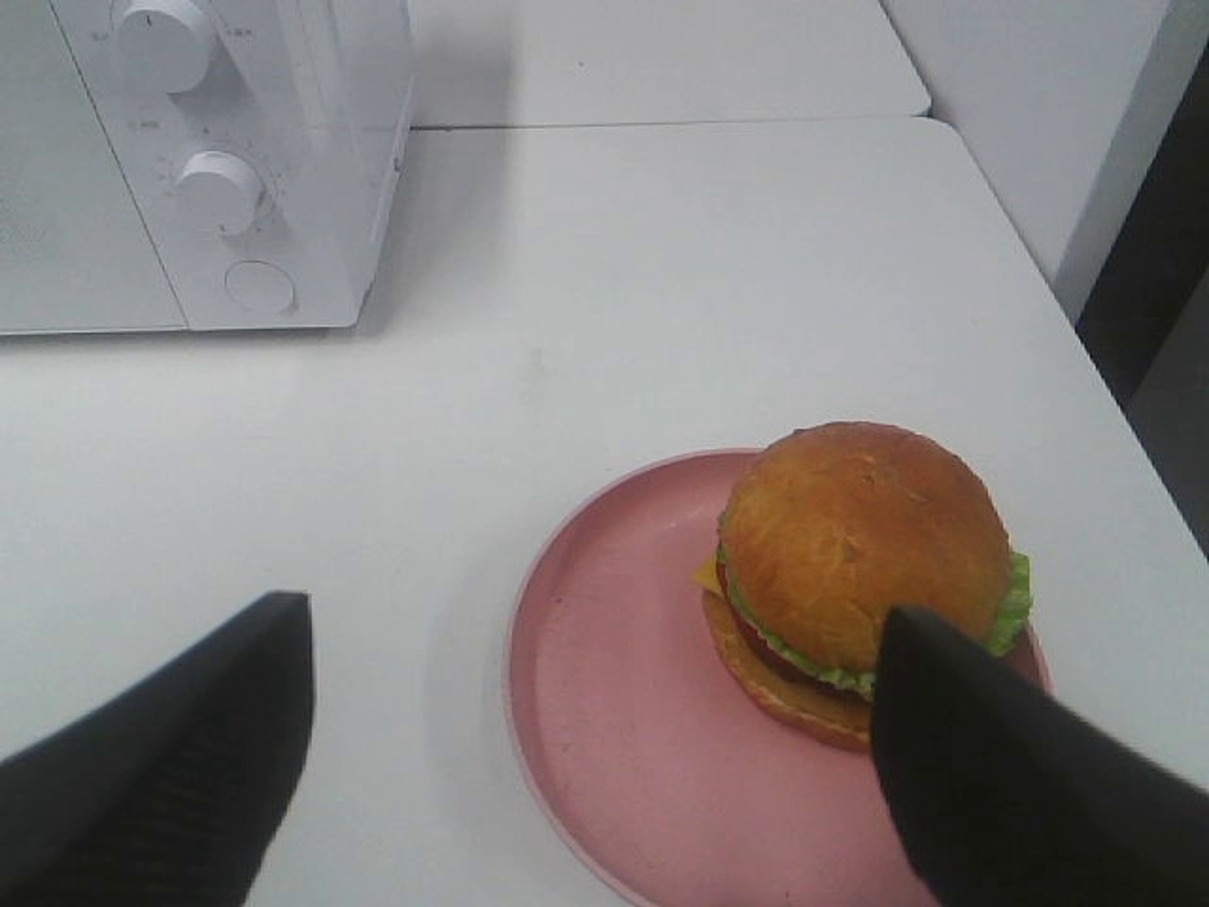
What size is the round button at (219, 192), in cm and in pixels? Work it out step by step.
Real span ≈ 3.8 cm
Endpoints: (202, 227), (237, 156)
Span in pixels = sqrt((237 - 202)^2 + (227 - 156)^2) = 79 px
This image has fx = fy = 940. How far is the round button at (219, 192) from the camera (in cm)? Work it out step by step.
Distance = focal length * real span / span in pixels = 940 * 3.8 / 79 = 45.2 cm
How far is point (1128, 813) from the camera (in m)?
0.077
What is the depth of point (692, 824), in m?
0.344
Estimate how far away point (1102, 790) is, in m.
0.081
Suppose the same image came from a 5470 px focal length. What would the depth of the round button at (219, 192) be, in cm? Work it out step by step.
Distance = focal length * real span / span in pixels = 5470 * 3.8 / 79 = 263.1 cm
